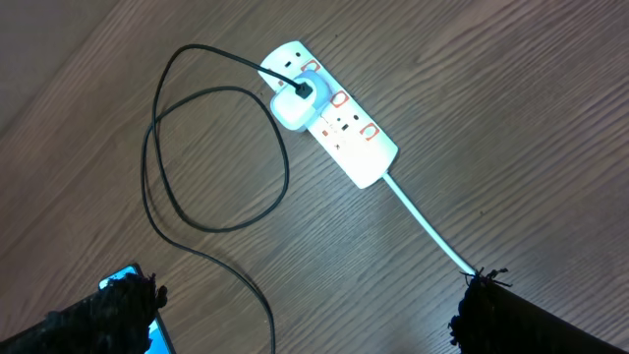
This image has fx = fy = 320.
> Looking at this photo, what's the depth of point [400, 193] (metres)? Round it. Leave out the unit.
0.38
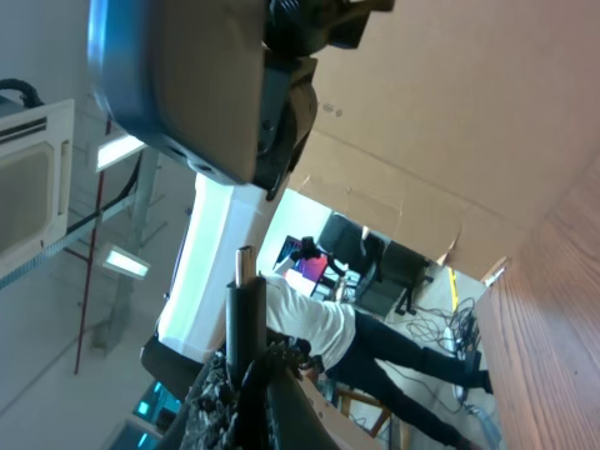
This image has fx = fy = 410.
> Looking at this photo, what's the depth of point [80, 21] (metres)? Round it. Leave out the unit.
2.29
